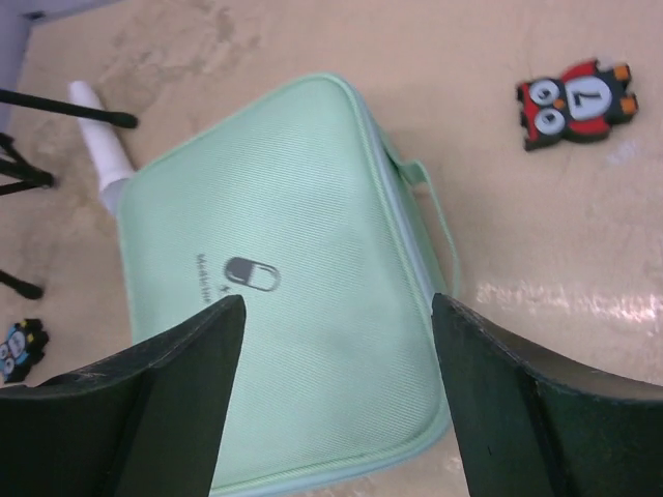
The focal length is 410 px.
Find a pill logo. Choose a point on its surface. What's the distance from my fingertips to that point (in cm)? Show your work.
Where the fingertips would meet: pixel (335, 304), depth: about 14.9 cm
Pill logo: pixel (261, 276), depth: about 26.0 cm
Forward = object depth - fingertip depth = 26.0 - 14.9 = 11.1 cm
Right of the fingertips: about -4.8 cm
Down from the fingertips: about -0.4 cm
Straight-line distance = sqrt(forward^2 + right^2 + down^2) = sqrt(11.1^2 + (-4.8)^2 + (-0.4)^2) = 12.1 cm
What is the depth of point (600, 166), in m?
0.28
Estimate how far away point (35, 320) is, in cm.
48.9
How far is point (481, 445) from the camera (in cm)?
9.8
